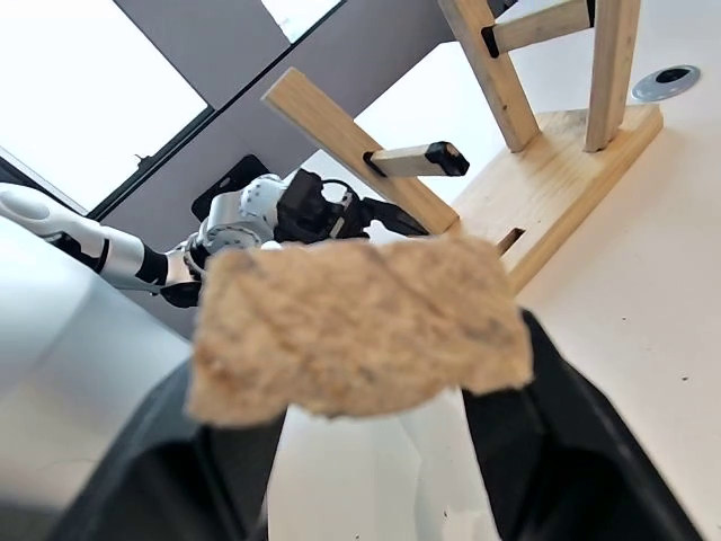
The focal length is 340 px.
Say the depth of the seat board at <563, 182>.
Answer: I'd say 31 centimetres.
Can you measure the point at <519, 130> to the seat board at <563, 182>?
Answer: It's about 8 centimetres.
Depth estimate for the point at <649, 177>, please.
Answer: I'd estimate 29 centimetres.
